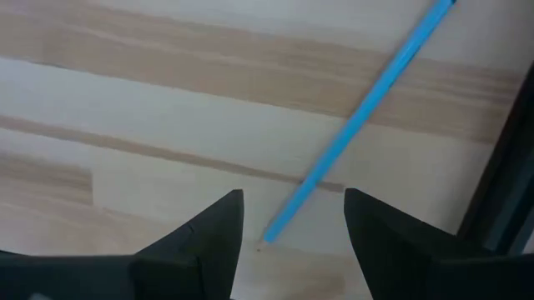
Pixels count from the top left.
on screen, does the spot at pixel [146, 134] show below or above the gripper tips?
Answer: The spot at pixel [146, 134] appears above the gripper tips in the image.
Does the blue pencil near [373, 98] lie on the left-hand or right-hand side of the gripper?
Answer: Pretty sure it's right.
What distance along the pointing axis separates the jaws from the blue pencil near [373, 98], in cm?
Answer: Looks like 4.5 cm.
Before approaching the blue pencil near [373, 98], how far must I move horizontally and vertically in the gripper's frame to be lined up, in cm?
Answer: It's 4.4 cm right and 3.2 cm up in the gripper's frame.
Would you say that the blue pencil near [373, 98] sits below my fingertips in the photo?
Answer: No.
